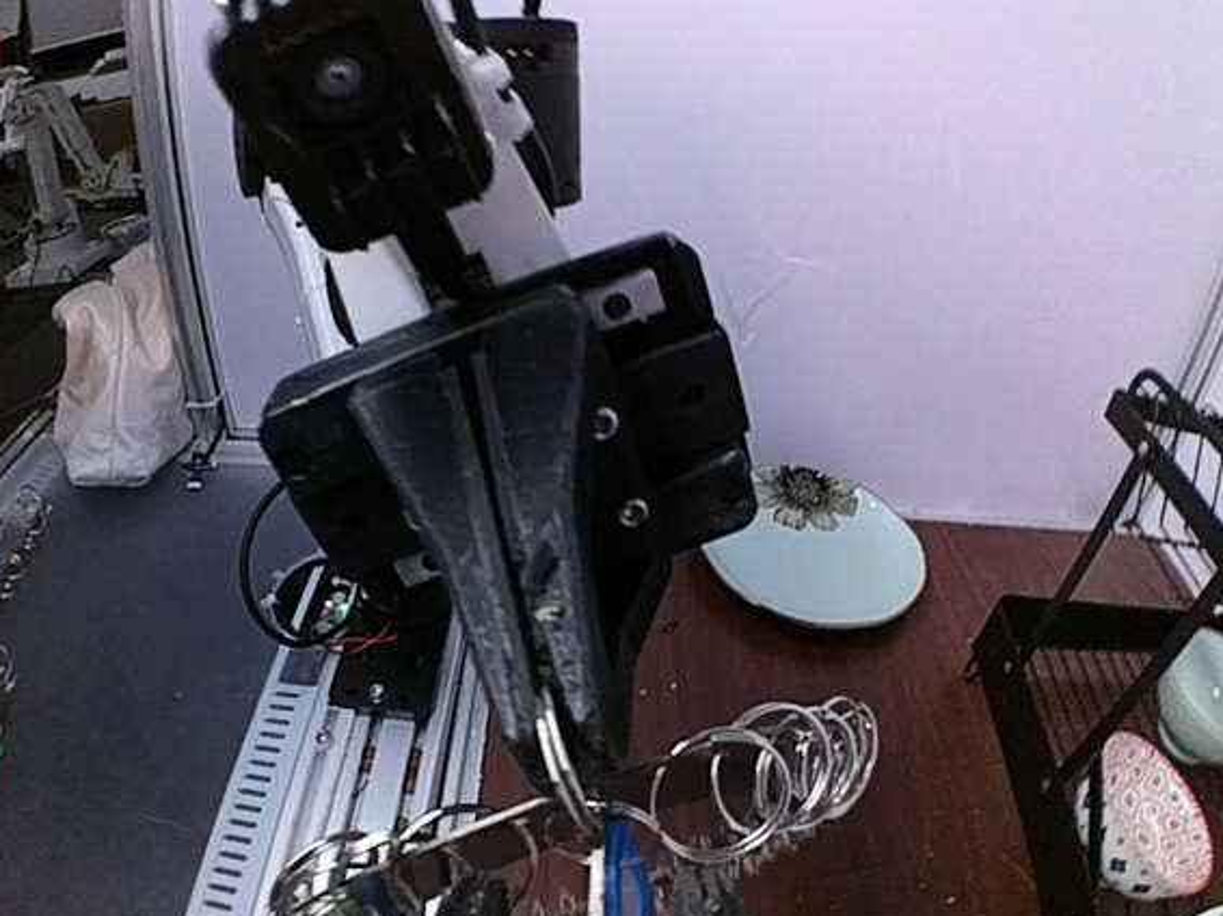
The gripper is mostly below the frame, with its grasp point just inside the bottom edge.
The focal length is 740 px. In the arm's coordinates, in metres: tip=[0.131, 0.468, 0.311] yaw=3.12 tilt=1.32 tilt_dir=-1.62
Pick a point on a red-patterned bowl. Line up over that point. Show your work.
Red-patterned bowl: at (1159, 847)
Where the gripper would land: below the image
Offset right in the image ≈ 0.350 m
Offset up in the image ≈ 0.077 m
Image right, in the arm's axes = (cos(yaw), sin(yaw)) = (cos(3.12), sin(3.12)) = (-1.000, 0.022)
Image up, in the arm's axes = (-sin(yaw), cos(yaw)) = (-0.022, -1.000)
Move = offset right × image right + offset up × image up = 0.350 × (-1.000, 0.022) + 0.077 × (-0.022, -1.000) = (-0.352, -0.069) m
Goal = tip + move = (0.131, 0.468) + (-0.352, -0.069) = (-0.221, 0.399) m
Distance to move = √((-0.352)² + (-0.069)²) = 0.359 m
Lined up before moving (within 0.02 m)? 0.359 ≥ 0.02, so no
